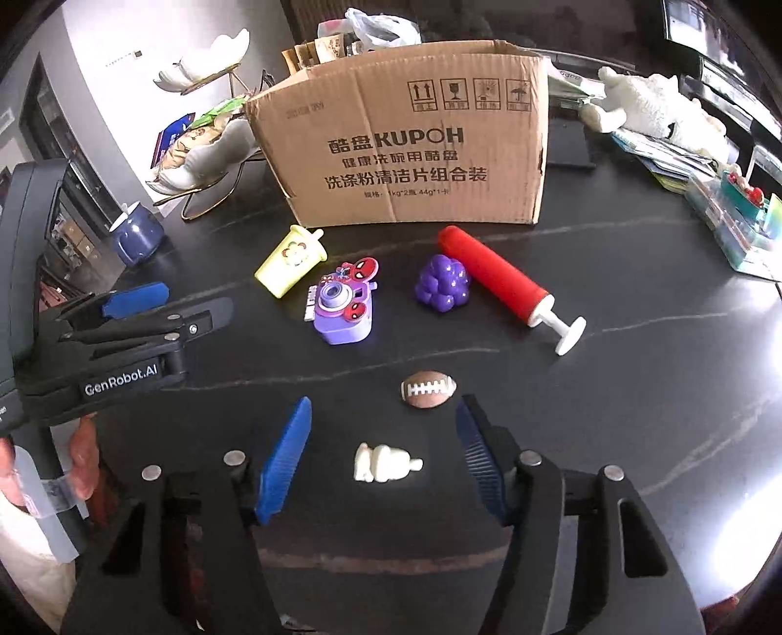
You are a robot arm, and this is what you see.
The camera is separated from the blue mug by 0.36 m.
The camera is separated from the purple grape toy by 0.19 m.
The camera is separated from the small brown football by 0.16 m.
The camera is separated from the cardboard box by 0.18 m.
